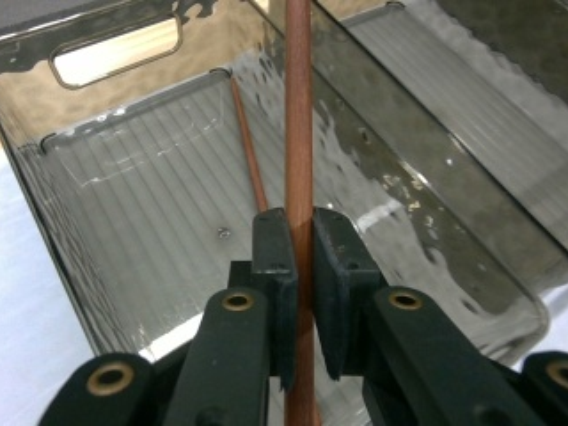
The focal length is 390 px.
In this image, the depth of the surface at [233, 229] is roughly 9 inches.
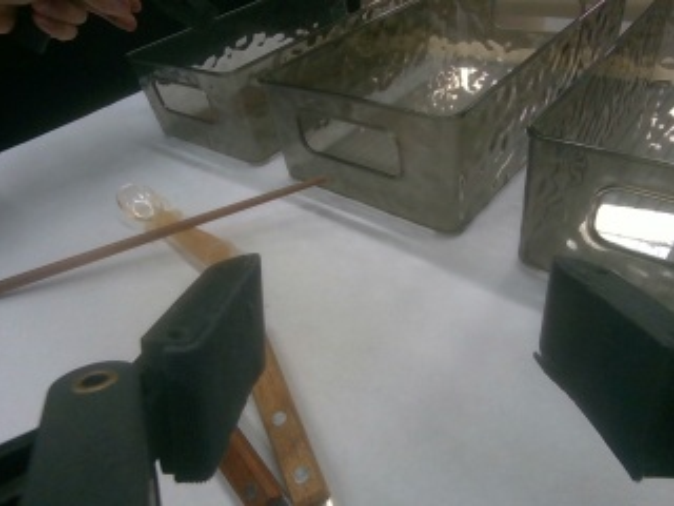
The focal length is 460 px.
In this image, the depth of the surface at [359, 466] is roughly 7 inches.
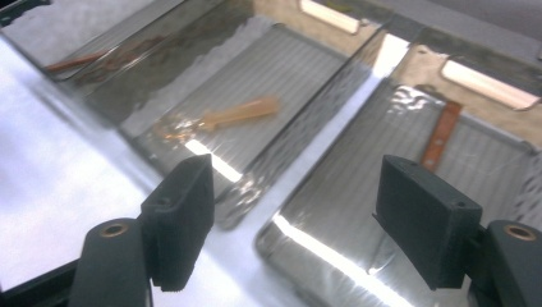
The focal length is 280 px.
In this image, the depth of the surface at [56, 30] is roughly 13 inches.
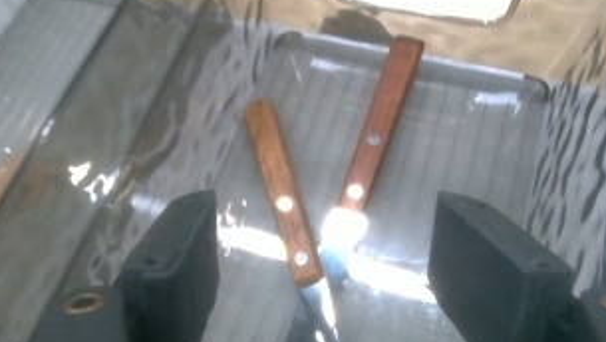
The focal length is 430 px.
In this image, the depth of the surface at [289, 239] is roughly 8 inches.
